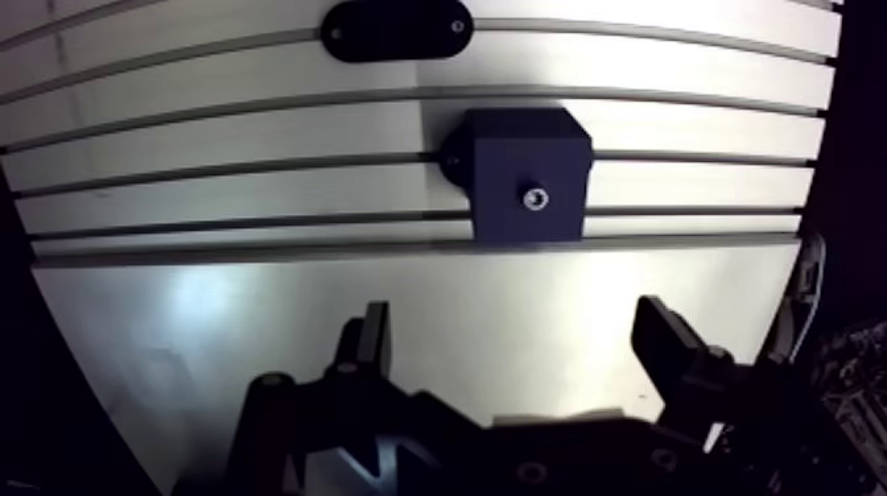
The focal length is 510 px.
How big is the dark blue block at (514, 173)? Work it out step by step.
Physical size ≈ 9.5 cm
Endpoints: (514, 108), (514, 243)
Size in the image = 243 - 108 = 135 px
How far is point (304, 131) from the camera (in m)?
0.369
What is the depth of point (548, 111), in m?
0.348
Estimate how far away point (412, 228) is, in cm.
41.4
